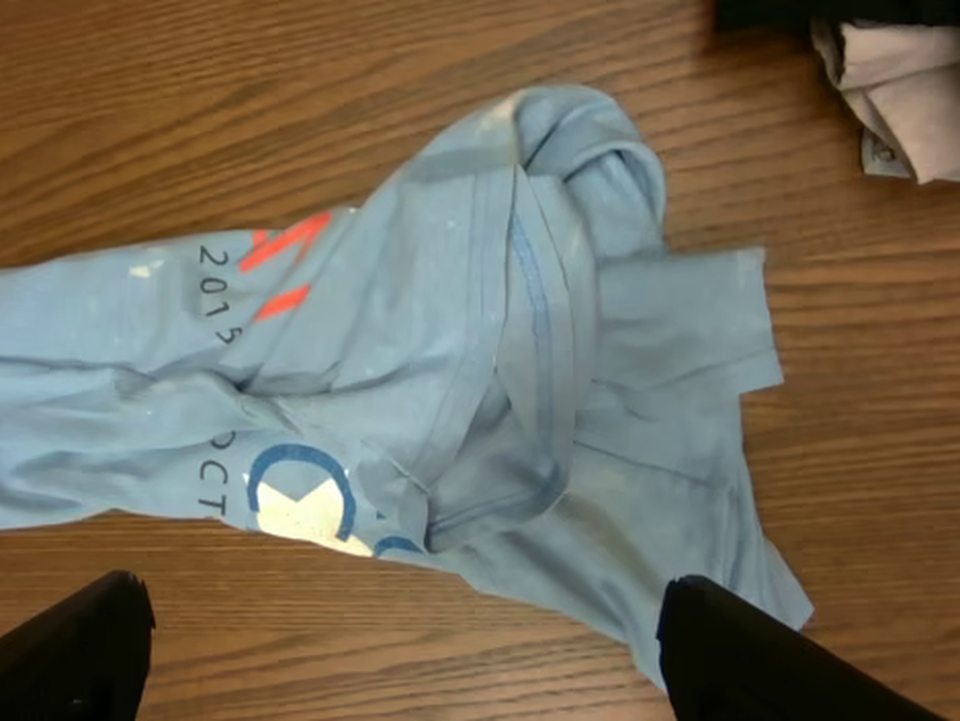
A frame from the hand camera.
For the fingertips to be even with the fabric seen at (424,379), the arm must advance 19.6 cm.
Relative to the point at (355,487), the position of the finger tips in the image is lower.
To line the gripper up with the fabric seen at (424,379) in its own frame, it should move 0.8 cm right and 5.8 cm down.
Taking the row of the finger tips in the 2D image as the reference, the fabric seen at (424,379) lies above it.
